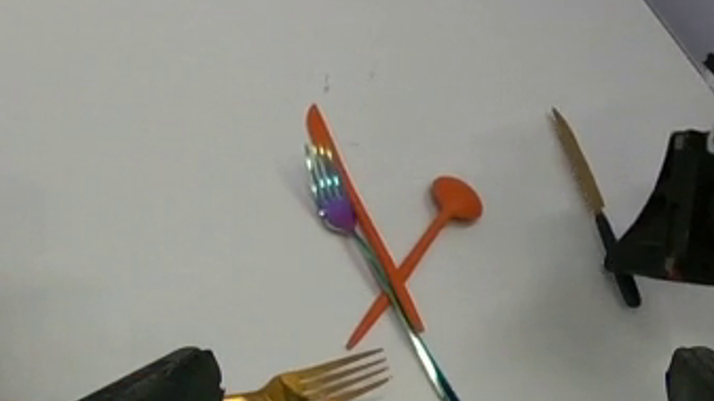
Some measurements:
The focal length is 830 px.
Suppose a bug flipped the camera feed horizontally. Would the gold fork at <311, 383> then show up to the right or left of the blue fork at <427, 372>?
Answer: right
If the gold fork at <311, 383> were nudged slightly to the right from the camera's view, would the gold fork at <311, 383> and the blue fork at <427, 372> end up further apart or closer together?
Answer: closer together
